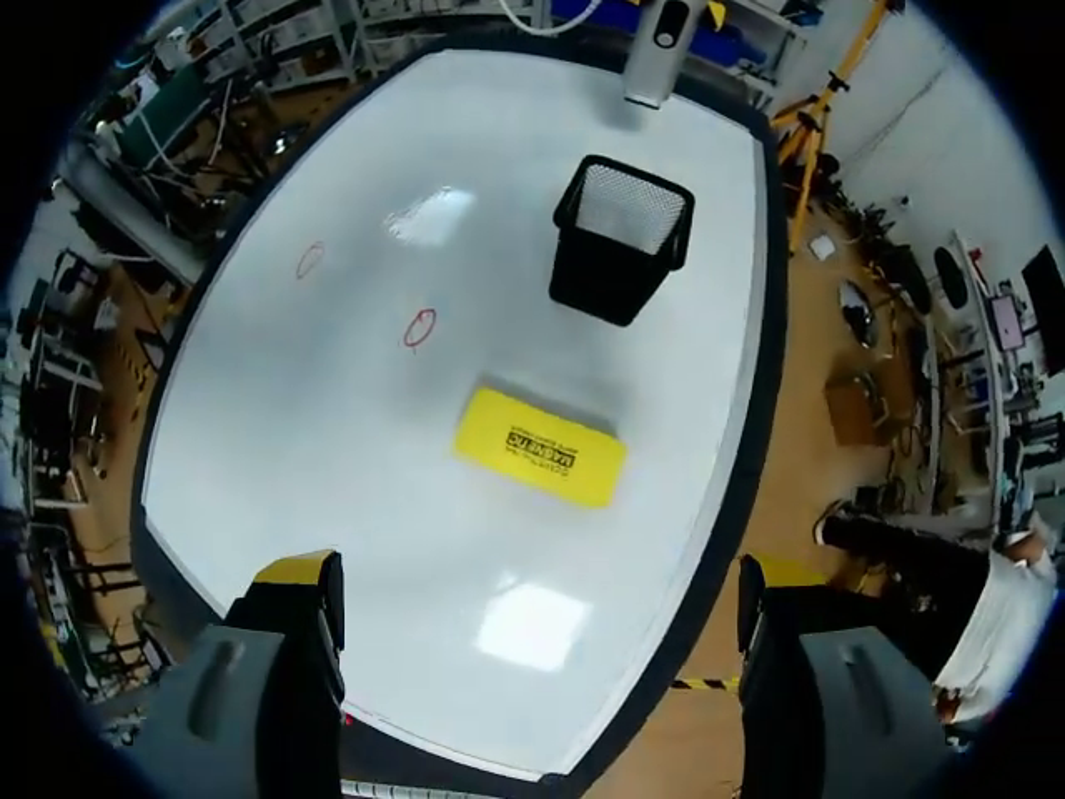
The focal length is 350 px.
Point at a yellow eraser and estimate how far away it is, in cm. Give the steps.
Location: (523, 441)
Edge pixels: (462, 417), (617, 478)
Size in pixels = √((617 − 462)² + (478 − 417)²) = 167 px
True size ≈ 11.1 cm
Depth = focal length × true size ÷ size in pixels = 350 × 11.1 ÷ 167 = 23.3 cm
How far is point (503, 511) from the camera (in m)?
0.243
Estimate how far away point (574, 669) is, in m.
0.222
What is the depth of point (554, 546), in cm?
24.0
